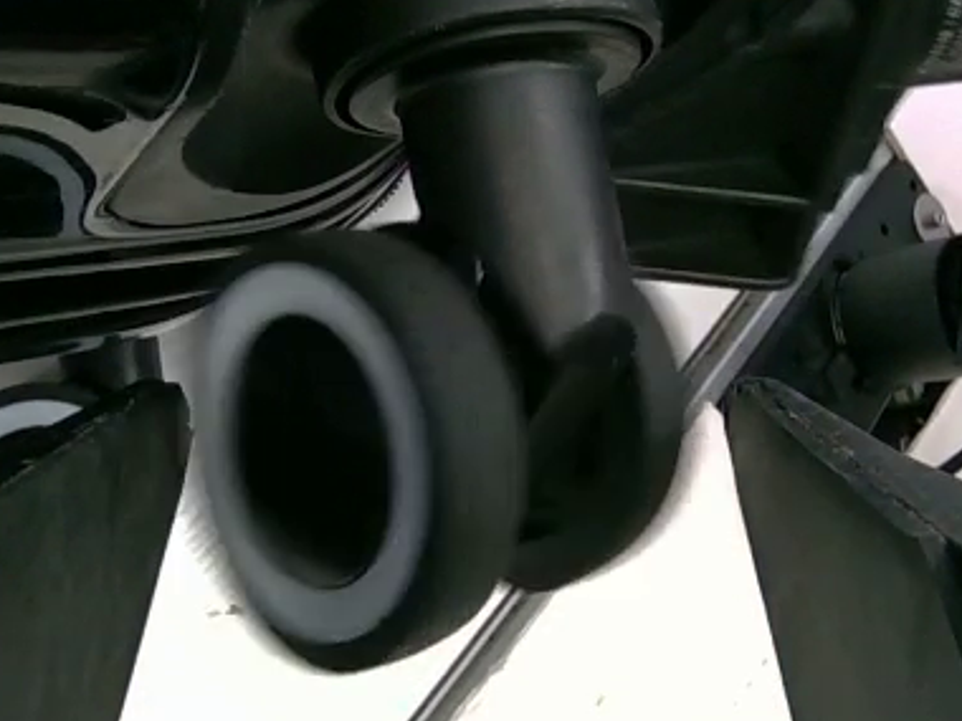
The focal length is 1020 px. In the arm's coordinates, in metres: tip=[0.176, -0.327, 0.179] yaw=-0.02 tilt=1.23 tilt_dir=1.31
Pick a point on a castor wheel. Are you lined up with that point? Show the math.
Castor wheel: pixel (365, 474)
Going straight down, the gripper lands at: (446, 375)
Gap right in the picture ~ -0.021 m
Gap up in the picture ~ -0.015 m
Picture right, in the arm's axes = (cos(yaw), sin(yaw)) = (cos(-0.02), sin(-0.02)) = (1.000, -0.020)
Picture up, in the arm's axes = (-sin(yaw), cos(yaw)) = (0.020, 1.000)
Move = gap right * picture right + gap up * picture up = -0.021 * (1.000, -0.020) + (-0.015) * (0.020, 1.000) = (-0.021, -0.015) m
Target = tip + move = (0.176, -0.327) + (-0.021, -0.015) = (0.155, -0.342) m
Distance to move = sqrt((-0.021)**2 + (-0.015)**2) = 0.026 m
Lined up (within 0.02 m)? 0.026 >= 0.02, so no
